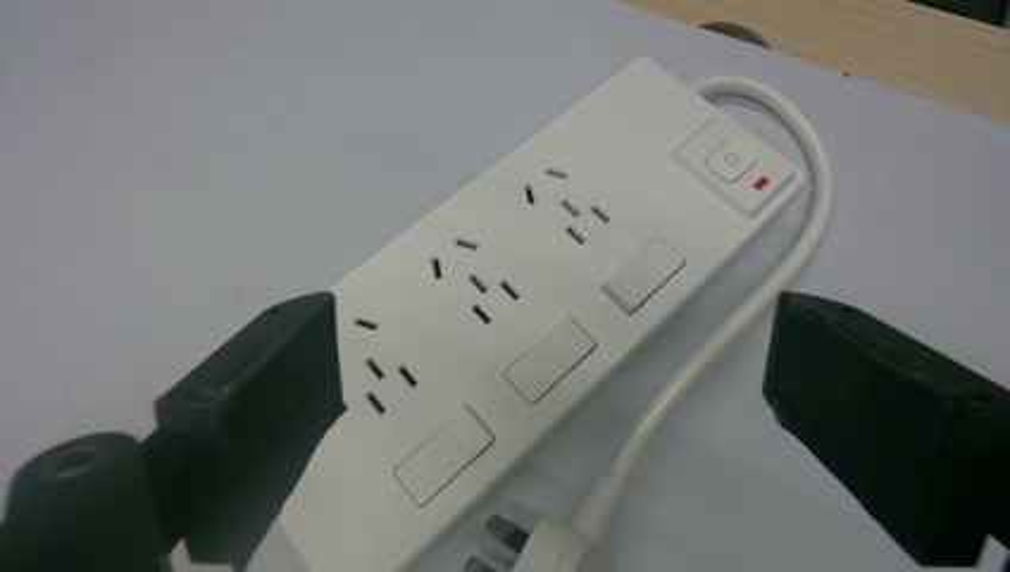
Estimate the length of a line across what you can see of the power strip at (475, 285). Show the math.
Actual span ≈ 8.5 cm
Endpoints: (417, 222), (583, 400)
Span in pixels = √((583 − 417)² + (400 − 222)²) = 243 px
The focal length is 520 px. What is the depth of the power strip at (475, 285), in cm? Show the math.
Distance = focal length × actual span ÷ span in pixels = 520 × 8.5 ÷ 243 = 18.2 cm
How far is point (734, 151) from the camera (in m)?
0.191
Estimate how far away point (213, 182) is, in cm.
22.6
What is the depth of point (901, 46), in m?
0.273
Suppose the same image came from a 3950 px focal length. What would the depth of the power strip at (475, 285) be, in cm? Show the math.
Distance = focal length × actual span ÷ span in pixels = 3950 × 8.5 ÷ 243 = 138.2 cm
